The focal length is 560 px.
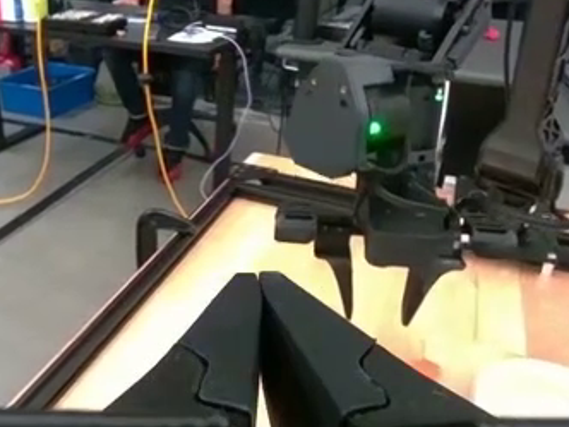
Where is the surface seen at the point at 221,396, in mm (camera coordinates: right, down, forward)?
(-7, 20, 61)

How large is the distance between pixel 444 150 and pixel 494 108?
11.0cm

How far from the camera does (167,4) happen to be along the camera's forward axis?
7.420 ft

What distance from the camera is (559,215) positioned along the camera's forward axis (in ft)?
2.519

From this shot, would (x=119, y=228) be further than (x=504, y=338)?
Yes

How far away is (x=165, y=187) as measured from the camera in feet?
8.468

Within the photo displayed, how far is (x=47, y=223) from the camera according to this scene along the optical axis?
7.268ft

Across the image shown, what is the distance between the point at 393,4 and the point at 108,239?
1.935 m

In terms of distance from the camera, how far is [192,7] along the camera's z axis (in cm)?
227.3

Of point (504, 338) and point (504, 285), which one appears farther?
point (504, 285)

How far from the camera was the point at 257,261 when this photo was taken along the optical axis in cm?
69.3

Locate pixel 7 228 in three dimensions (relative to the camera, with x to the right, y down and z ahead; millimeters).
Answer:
(-1143, 65, 2145)

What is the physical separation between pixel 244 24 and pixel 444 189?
1538 millimetres

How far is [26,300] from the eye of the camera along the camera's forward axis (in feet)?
5.844

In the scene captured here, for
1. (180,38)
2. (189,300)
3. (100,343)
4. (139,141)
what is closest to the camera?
(100,343)

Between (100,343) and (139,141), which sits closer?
(100,343)

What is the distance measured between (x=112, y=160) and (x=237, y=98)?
36.36 inches

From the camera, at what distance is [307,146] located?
15.16 inches

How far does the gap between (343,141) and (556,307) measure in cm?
43.6

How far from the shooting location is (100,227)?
2.227 m

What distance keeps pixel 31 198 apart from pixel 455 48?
2.377m

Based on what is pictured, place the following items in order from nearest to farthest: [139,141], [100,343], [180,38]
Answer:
[100,343]
[180,38]
[139,141]

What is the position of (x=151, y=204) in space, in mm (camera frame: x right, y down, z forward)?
(-599, -39, 2438)
